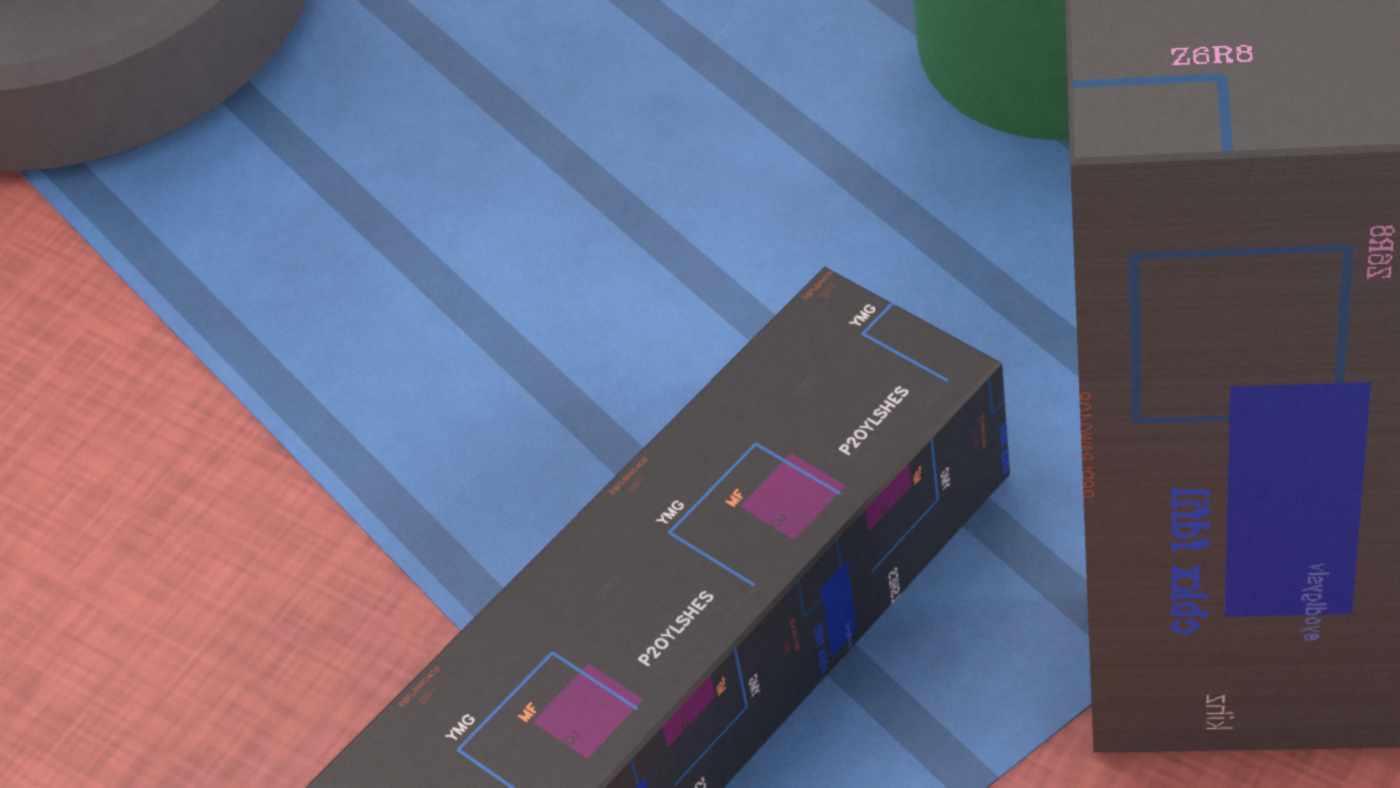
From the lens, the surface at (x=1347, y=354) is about 47.8 cm away.
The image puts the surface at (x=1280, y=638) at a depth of 54.2 cm.
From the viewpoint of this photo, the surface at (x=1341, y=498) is 50.8 cm away.
